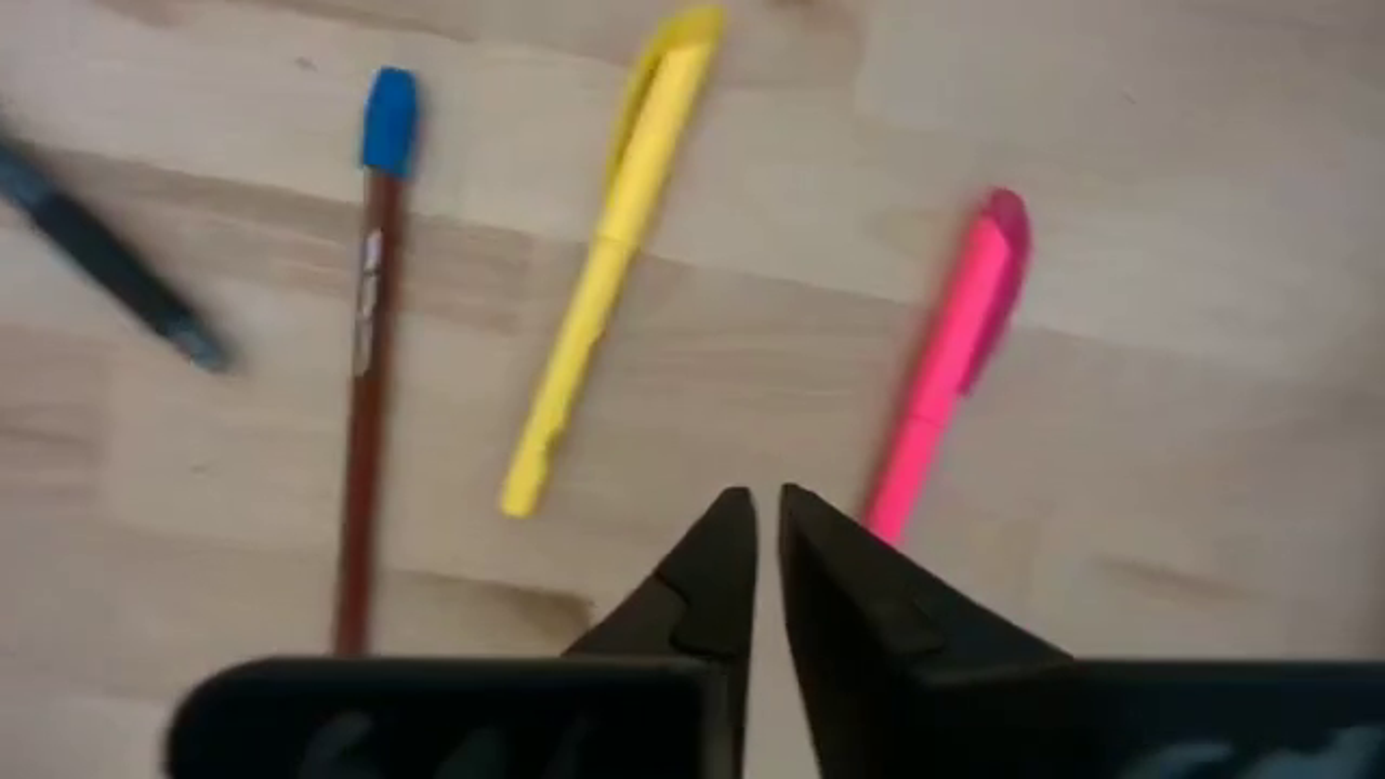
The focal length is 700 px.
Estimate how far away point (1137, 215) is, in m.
0.200
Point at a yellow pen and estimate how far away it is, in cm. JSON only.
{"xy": [607, 258], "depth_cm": 17.5}
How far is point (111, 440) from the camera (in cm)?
17.6
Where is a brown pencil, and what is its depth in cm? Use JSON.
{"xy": [364, 371], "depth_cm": 17.9}
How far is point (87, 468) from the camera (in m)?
0.176
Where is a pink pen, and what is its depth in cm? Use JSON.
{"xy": [948, 371], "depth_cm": 18.6}
